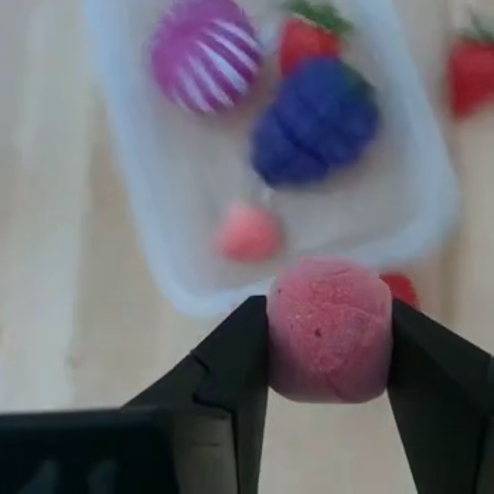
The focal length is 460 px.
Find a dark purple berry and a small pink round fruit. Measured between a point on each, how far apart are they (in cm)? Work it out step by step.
Dark purple berry: at (316, 119), depth ≈ 18.8 cm
Small pink round fruit: at (327, 329), depth ≈ 9.0 cm
Offset in the image plane ≈ 6.7 cm
Depth offset = 18.8 - 9.0 = 9.8 cm
Straight-line distance = √(offset in the image plane² + depth offset²) = √(6.7² + 9.8²) = 11.9 cm
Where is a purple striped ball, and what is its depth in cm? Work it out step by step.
Location: (205, 51)
Edge pixels: (149, 53), (262, 53)
Apparent span = 262 - 149 = 113 px
Real span ≈ 5.1 cm
Depth = focal length · real span / apparent span = 460 · 5.1 / 113 = 20.8 cm
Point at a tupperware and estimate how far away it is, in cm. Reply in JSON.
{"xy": [380, 197], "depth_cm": 22.4}
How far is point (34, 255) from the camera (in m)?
0.253
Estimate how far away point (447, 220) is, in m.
0.218
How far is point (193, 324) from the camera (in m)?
0.233
